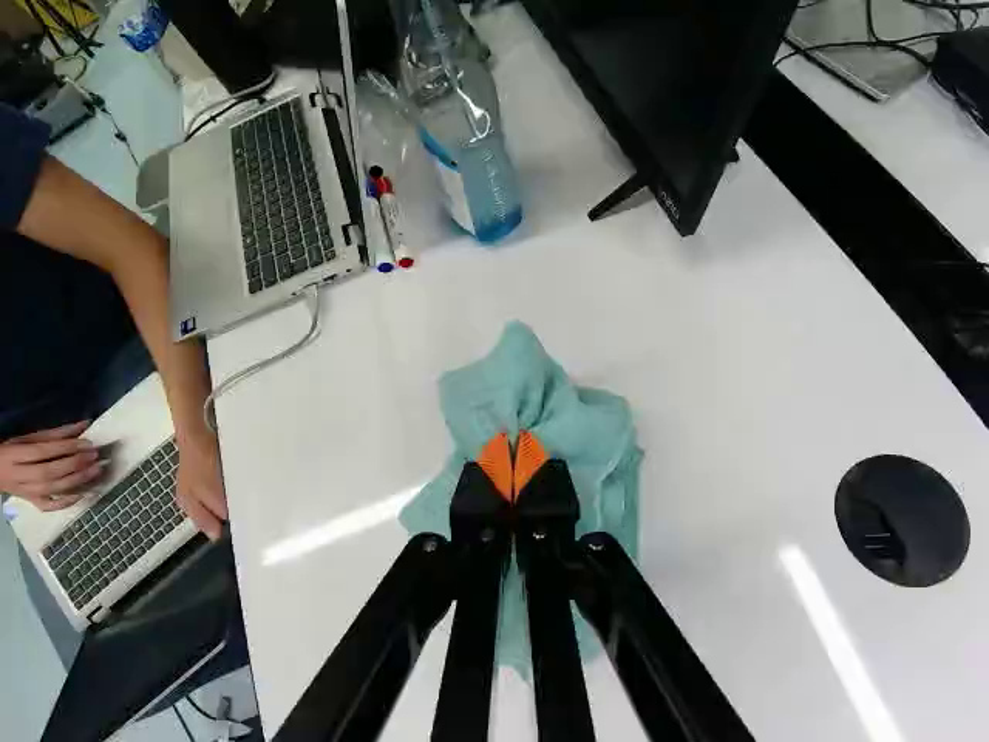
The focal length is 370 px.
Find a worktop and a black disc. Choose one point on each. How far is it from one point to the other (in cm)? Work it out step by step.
Worktop: at (742, 371), depth ~ 29.8 cm
Black disc: at (912, 504), depth ~ 25.2 cm
Offset in the image plane ~ 13.5 cm
Depth offset = 29.8 - 25.2 = 4.6 cm
Total distance = sqrt(offset in the image plane**2 + depth offset**2) = sqrt(13.5**2 + 4.6**2) = 14.3 cm
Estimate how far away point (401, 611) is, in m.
0.10
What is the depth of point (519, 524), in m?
0.13
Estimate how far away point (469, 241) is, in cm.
38.0
